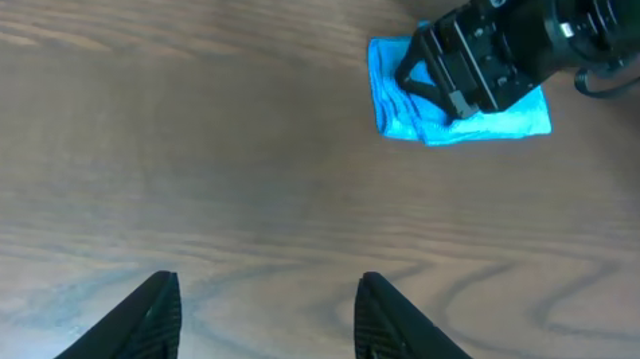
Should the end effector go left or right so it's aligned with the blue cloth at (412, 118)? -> right
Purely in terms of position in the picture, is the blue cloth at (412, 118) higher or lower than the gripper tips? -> higher
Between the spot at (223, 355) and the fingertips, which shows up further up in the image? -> the fingertips
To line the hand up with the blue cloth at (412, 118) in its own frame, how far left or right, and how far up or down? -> right 132 millimetres; down 83 millimetres
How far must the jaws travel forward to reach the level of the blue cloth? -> 289 millimetres
